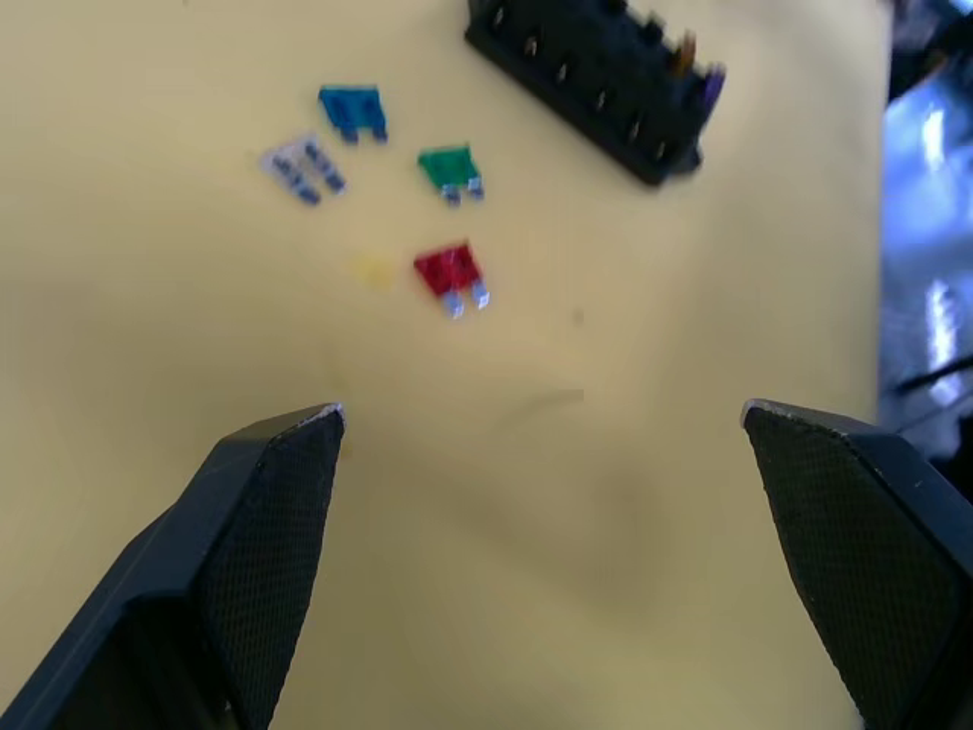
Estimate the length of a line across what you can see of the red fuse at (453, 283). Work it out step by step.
Real span ≈ 1.8 cm
Edge pixels: (439, 251), (463, 306)
Span in pixels = √((463 − 439)² + (306 − 251)²) = 60 px
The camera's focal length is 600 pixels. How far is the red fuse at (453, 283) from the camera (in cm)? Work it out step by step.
Depth = focal length × real span ÷ span in pixels = 600 × 1.8 ÷ 60 = 18.0 cm
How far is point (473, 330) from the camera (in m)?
0.164
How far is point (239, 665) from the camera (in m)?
0.063
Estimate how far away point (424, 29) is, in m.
0.213
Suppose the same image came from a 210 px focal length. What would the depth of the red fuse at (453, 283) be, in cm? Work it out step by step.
Depth = focal length × real span ÷ span in pixels = 210 × 1.8 ÷ 60 = 6.3 cm
